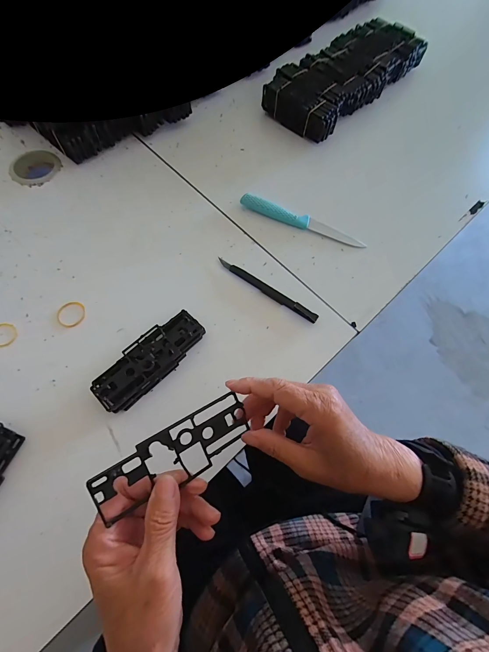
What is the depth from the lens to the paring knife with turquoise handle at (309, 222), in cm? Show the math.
Edges: (240, 199), (366, 245)
True span parallel to the image plane ≈ 18.8 cm
Apparent span = sqrt((366 - 240)^2 + (245 - 199)^2) = 134 px
Focal length ≈ 300 px
Depth = focal length * true span / apparent span = 300 * 18.8 / 134 = 42.1 cm
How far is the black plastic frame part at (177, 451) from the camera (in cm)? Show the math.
Edges: (94, 504), (246, 418)
True span parallel to the image plane ≈ 13.1 cm
Apparent span = sqrt((246 - 94)^2 + (504 - 418)^2) = 175 px
Depth = focal length * true span / apparent span = 300 * 13.1 / 175 = 22.5 cm
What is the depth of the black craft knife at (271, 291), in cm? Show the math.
Edges: (220, 262), (316, 320)
True span parallel to the image plane ≈ 14.1 cm
Apparent span = sqrt((316 - 220)^2 + (320 - 262)^2) = 112 px
Depth = focal length * true span / apparent span = 300 * 14.1 / 112 = 37.8 cm
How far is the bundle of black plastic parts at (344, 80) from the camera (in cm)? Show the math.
Edges: (277, 122), (401, 25)
True span parallel to the image plane ≈ 28.6 cm
Apparent span = sqrt((401 - 277)^2 + (122 - 25)^2) = 157 px
Depth = focal length * true span / apparent span = 300 * 28.6 / 157 = 54.6 cm
